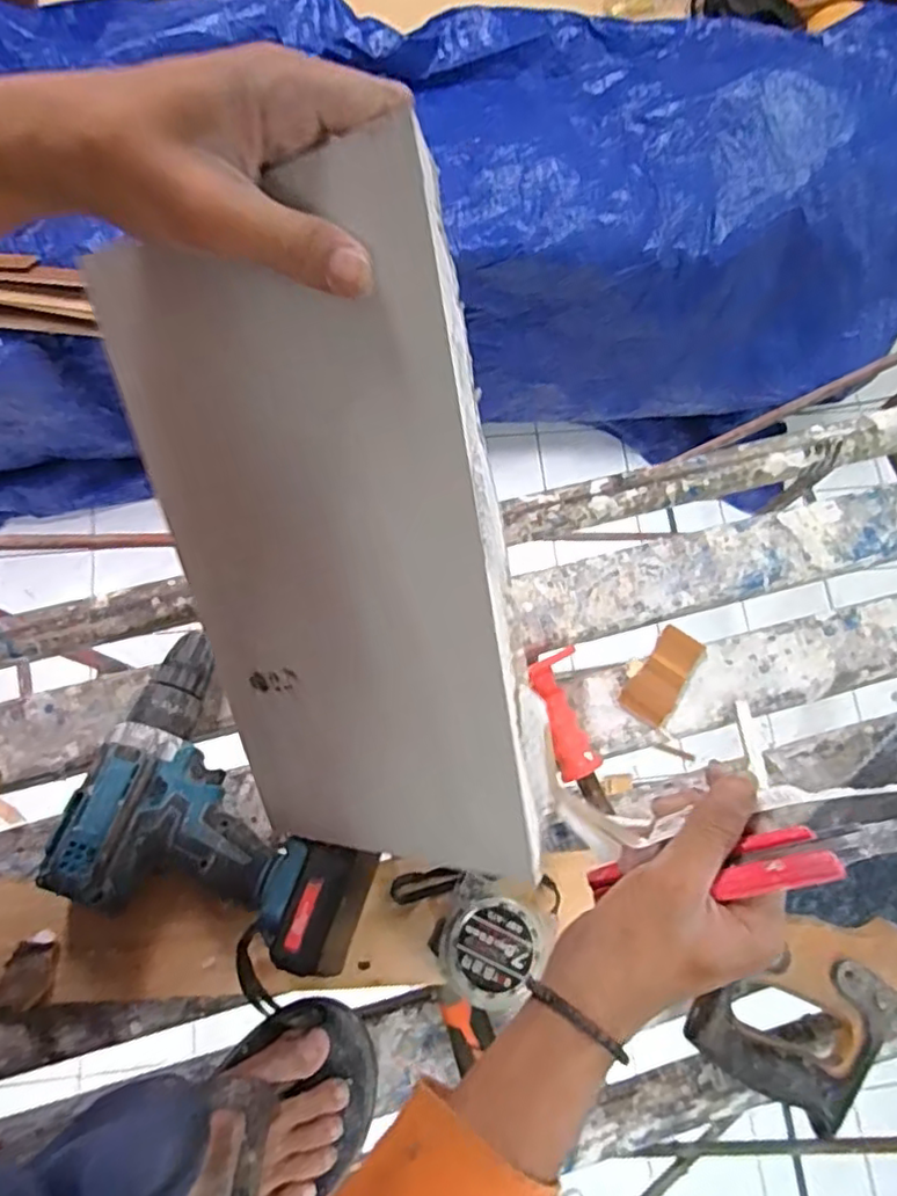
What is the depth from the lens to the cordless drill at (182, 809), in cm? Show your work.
Opposite edges: (86, 774), (377, 872)
True size across the view ≈ 20.4 cm
Apparent size = √((377 − 86)² + (872 − 774)²) = 307 px
Focal length ≈ 710 px
Distance = focal length × true size / apparent size = 710 × 20.4 / 307 = 47.2 cm
